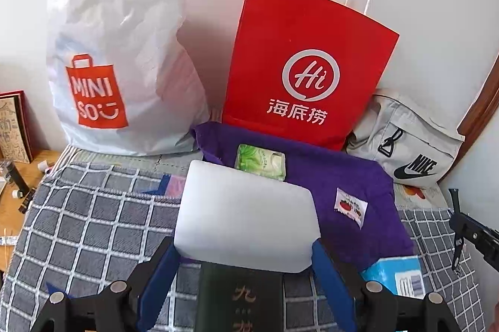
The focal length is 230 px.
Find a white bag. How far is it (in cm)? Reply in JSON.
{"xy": [128, 91], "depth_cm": 21.3}
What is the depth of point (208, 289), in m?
0.183
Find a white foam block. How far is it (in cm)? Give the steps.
Position in the image: (242, 219)
Edge pixels: (180, 206), (316, 238)
Size in the image = sqrt((316 - 180)^2 + (238 - 206)^2) = 140 px
Real size: about 7.1 cm
Depth = focal length * real size / size in the image = 230 * 7.1 / 140 = 11.7 cm
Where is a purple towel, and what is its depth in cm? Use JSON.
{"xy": [315, 168], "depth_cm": 39.2}
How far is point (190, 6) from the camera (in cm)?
29.6
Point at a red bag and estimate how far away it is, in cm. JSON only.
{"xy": [308, 62], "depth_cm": 27.7}
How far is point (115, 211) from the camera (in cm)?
26.6
